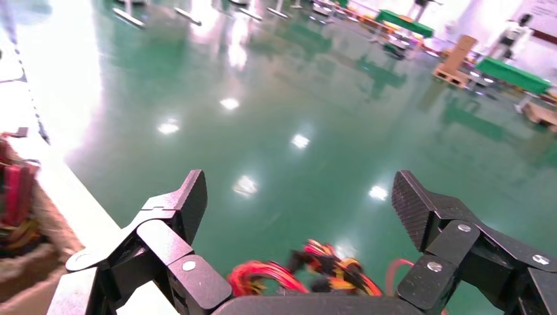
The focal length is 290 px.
Please report how much more distance separates the camera from pixel (112,71) than from pixel (133,125). [metres] Digits only.

0.4

Please tell me the depth of pixel (191,65) as seen from the camera. [metres] Digits only.

2.6

How far off is pixel (320,226) from whoever took this picture, in metres? Digits only.

1.5

Going by depth from the camera, is pixel (114,187) the nearer one relative to pixel (48,70)? True or false?

true

what depth is pixel (35,54) at
[metres] Digits only.

2.0

Please determine how far apart pixel (112,71) and pixel (133,125) are. [metres] Digits only.

0.7

